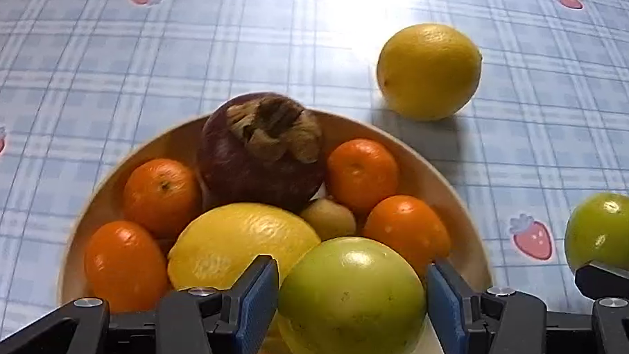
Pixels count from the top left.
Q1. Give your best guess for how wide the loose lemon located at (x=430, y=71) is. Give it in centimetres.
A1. 5.9 cm

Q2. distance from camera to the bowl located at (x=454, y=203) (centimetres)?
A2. 24.9 cm

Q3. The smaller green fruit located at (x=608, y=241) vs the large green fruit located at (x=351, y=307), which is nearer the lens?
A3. the large green fruit

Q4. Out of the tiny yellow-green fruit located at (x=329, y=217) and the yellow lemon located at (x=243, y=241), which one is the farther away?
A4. the tiny yellow-green fruit

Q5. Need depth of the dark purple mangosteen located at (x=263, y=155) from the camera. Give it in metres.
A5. 0.216 m

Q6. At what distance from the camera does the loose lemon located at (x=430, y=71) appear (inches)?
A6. 10.8 in

